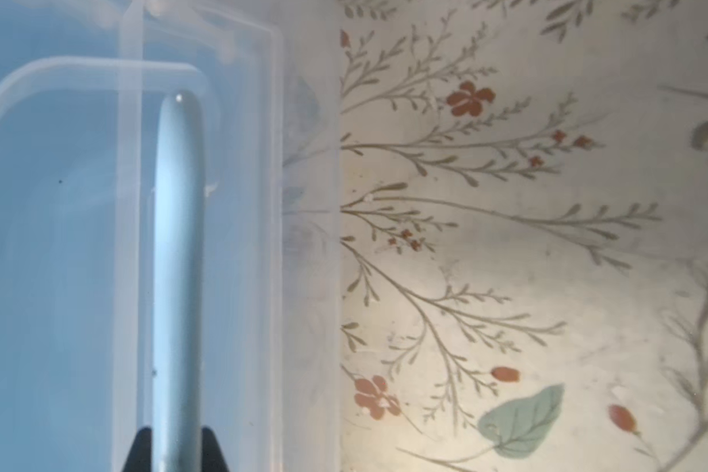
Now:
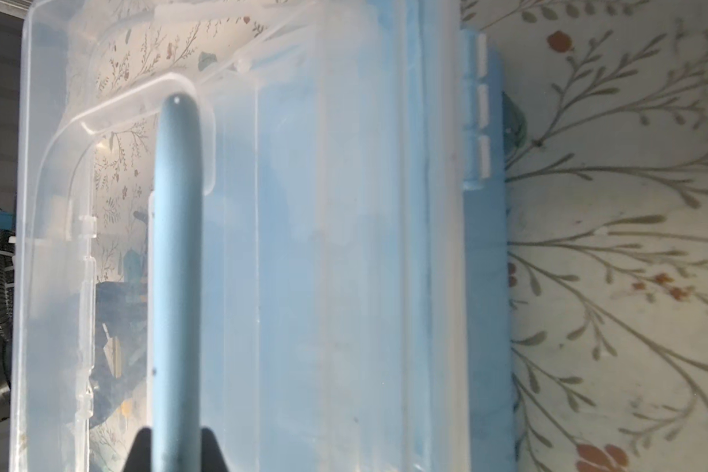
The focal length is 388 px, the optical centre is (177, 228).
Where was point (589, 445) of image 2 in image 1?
[362, 379]
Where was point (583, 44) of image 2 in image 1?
[356, 41]
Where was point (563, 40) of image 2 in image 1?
[343, 37]
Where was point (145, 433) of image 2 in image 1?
on the gripper
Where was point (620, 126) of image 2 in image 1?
[380, 110]
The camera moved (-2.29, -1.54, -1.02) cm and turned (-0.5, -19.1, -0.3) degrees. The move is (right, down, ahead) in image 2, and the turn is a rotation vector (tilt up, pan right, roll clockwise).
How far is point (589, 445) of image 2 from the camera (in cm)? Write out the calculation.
Same point in image 1: (362, 379)
Lens distortion: small, but non-square pixels can throw off triangulation
Depth by eye ≈ 15.3 cm
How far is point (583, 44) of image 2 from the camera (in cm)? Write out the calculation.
Same point in image 1: (356, 41)
Lens distortion: small, but non-square pixels can throw off triangulation
Depth by eye ≈ 15.8 cm
